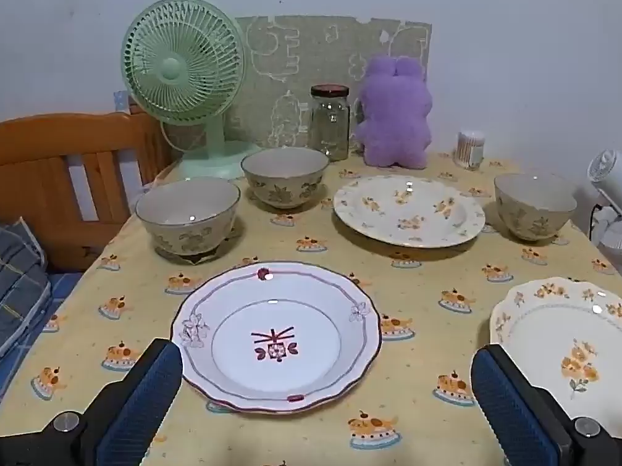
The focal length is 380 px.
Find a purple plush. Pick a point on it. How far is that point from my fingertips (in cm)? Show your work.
Where the fingertips would meet: at (325, 336), depth ~ 13.1 cm
Purple plush: at (395, 97), depth ~ 65.6 cm
Ahead = object depth - fingertip depth = 65.6 - 13.1 = 52.5 cm
Right of the fingertips ~ 12.7 cm
Down from the fingertips ~ -29.2 cm
Total distance = sqrt(ahead**2 + right**2 + down**2) = sqrt(52.5**2 + 12.7**2 + (-29.2)**2) = 61.4 cm
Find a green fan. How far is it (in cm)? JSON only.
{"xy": [182, 47], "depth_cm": 48.0}
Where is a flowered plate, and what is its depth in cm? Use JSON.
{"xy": [278, 336], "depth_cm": 33.3}
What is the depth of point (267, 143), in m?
0.795
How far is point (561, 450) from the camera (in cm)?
6.0
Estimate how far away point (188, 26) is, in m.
0.465
